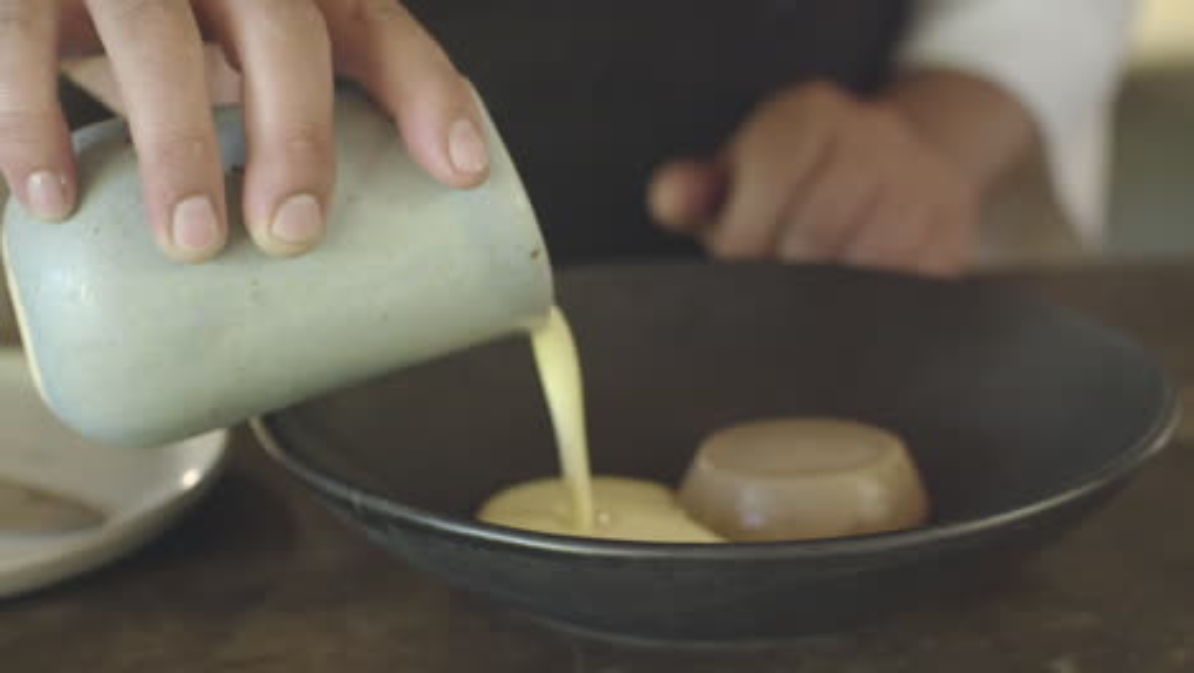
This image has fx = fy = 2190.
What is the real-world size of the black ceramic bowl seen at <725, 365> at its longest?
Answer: 235 mm
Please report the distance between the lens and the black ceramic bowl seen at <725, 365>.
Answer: 625 mm
